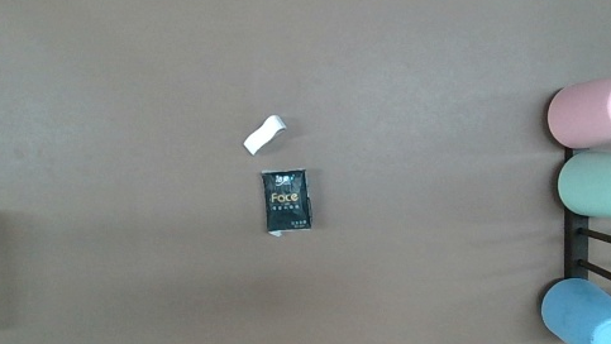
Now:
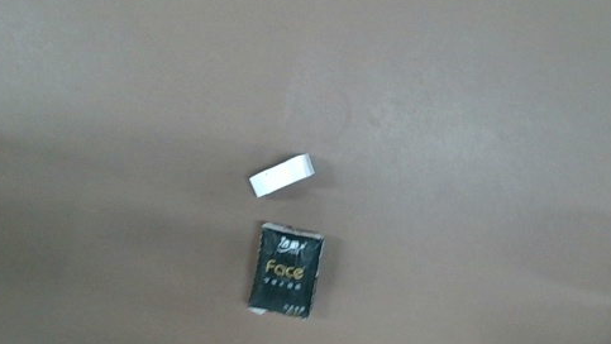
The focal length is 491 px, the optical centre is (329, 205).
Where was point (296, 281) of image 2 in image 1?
[294, 202]
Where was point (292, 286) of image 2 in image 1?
[293, 207]
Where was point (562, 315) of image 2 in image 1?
[490, 177]
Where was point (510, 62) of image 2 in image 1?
[397, 12]
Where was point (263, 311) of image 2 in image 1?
[279, 232]
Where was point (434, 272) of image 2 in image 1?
[390, 172]
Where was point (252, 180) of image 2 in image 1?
[245, 144]
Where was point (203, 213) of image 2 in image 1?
[220, 178]
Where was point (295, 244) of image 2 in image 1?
[286, 178]
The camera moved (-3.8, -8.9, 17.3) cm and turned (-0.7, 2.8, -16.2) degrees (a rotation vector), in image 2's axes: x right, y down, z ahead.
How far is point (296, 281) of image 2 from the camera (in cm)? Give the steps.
Same point in image 1: (294, 202)
Lens distortion: small
Without the rotation = (294, 202) rotated by (0.7, -2.8, 16.2) degrees = (273, 183)
Shift in y = 183 − 281 = -98 px
Pixels from centre = 183 − 205 = -22 px
Depth = (focal length × move down − pixels from centre × move ahead) / shift = (491 × (-8.9) − (-22) × 17.3) / (-98) = (-4369.9 − (-380.6)) / (-98) = -3989.3 / (-98) = 40.7 cm
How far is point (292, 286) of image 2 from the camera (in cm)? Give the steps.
Same point in image 1: (293, 207)
Lens distortion: small
Without the rotation = (293, 207) rotated by (0.7, -2.8, 16.2) degrees = (271, 188)
Shift in y = 188 − 286 = -98 px
Pixels from centre = 188 − 205 = -17 px
Depth = (focal length × move down − pixels from centre × move ahead) / shift = (491 × (-8.9) − (-17) × 17.3) / (-98) = (-4369.9 − (-294.1)) / (-98) = -4075.8 / (-98) = 41.6 cm
